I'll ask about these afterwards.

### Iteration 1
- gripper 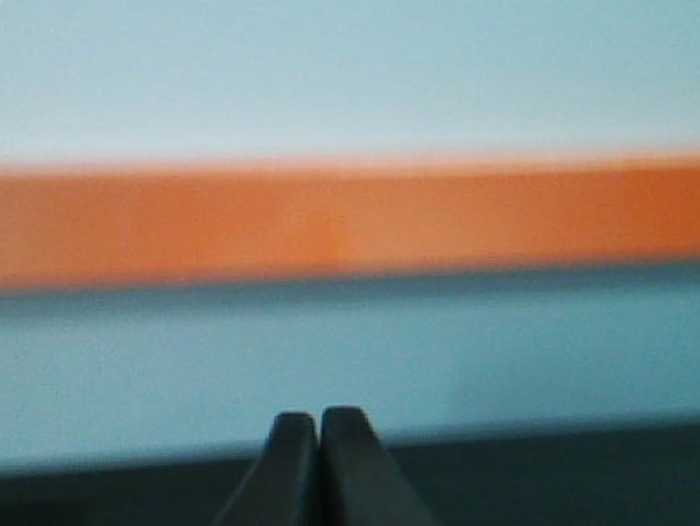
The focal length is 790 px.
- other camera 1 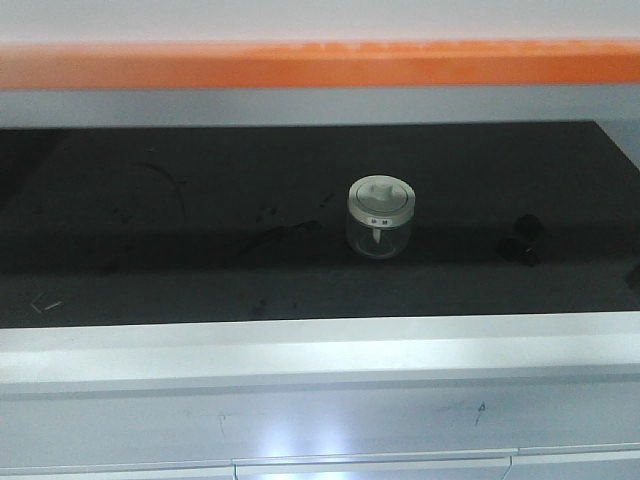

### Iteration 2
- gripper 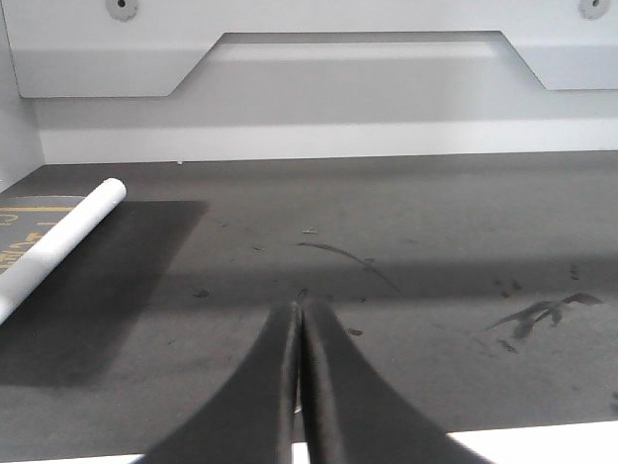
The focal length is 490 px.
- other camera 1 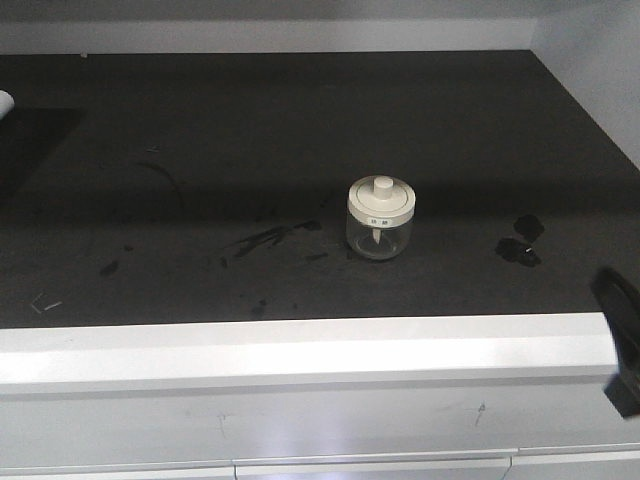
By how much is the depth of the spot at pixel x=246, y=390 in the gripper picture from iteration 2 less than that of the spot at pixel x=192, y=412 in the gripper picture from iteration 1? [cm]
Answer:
47.9
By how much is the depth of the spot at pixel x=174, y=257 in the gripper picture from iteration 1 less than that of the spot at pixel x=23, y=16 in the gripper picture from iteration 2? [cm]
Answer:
34.0
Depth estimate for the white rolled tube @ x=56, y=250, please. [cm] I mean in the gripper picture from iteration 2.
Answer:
52.8
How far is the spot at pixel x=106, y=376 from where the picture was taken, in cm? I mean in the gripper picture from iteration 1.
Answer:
54.2
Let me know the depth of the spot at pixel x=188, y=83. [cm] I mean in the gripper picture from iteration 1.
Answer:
49.8
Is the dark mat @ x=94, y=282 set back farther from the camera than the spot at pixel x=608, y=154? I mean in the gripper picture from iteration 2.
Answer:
no
